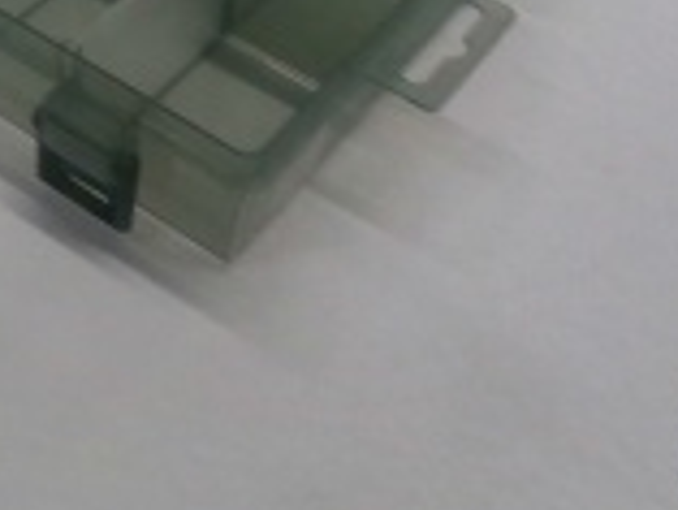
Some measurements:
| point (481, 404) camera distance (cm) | 21.5 |
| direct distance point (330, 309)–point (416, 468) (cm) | 4.1 |
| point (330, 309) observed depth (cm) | 22.0 |
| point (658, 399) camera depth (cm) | 22.6 |
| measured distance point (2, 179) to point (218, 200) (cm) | 6.2 |
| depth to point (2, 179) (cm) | 22.3 |
